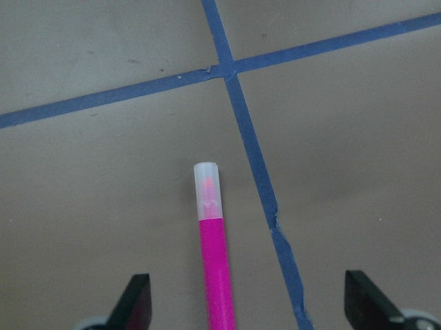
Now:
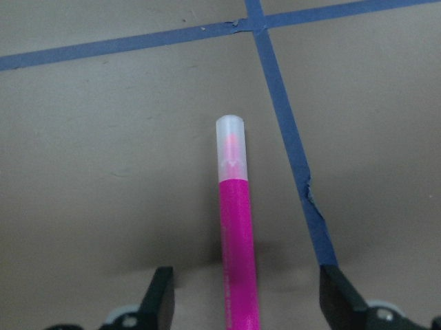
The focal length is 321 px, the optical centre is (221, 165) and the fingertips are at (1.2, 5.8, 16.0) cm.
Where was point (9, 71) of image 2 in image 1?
[10, 127]
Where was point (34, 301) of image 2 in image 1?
out of view
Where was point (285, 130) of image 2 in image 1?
[255, 168]
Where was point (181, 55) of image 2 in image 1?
[161, 103]
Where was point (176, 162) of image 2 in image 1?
[160, 203]
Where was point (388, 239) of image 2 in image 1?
[346, 260]
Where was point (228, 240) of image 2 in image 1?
[208, 272]
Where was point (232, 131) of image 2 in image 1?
[207, 175]
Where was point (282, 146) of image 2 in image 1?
[252, 182]
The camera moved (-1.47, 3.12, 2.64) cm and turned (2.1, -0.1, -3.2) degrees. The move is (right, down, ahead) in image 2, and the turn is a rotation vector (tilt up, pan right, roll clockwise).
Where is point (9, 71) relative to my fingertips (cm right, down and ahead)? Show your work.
In image 1: (10, 127)
Lens distortion: small
Corrected for the turn = (10, 127) rotated by (-2.1, 0.1, 3.2) degrees = (14, 127)
Disparity in y = 127 - 71 = 56 px
Pixels from centre = 127 - 165 = -38 px
Depth = (focal length * move down - pixels from centre * move ahead) / disparity = (321 * 3.12 - (-38) * 2.64) / 56 = (1001.52 - (-100.32)) / 56 = 1101.84 / 56 = 19.7 cm
Right of the camera = (x - centre x) * depth / focal length = (9 - 221) * 19.7 / 321 = -13.0 cm
Down from the camera = (y - centre y) * depth / focal length = (71 - 165) * 19.7 / 321 = -5.8 cm
From the fingertips = (right, down, depth) - fingertips = (-13.0, -5.8, 19.7) - (1.2, 5.8, 16.0) = (-14.2, -11.6, 3.7) cm
Would closing now pinch that exact spot? no
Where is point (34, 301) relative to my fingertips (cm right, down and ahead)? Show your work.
In image 1: out of view, so can't triangulate
Estimated depth ≈ 15.6 cm
Right of the camera = (x - centre x) * depth / focal length = (34 - 221) * 15.6 / 321 = -9.1 cm
Down from the camera = (y - centre y) * depth / focal length = (301 - 165) * 15.6 / 321 = 6.6 cm
From the fingertips = (right, down, depth) - fingertips = (-9.1, 6.6, 15.6) - (1.2, 5.8, 16.0) = (-10.3, 0.8, -0.4) cm
Would closing now pinch that exact spot? no
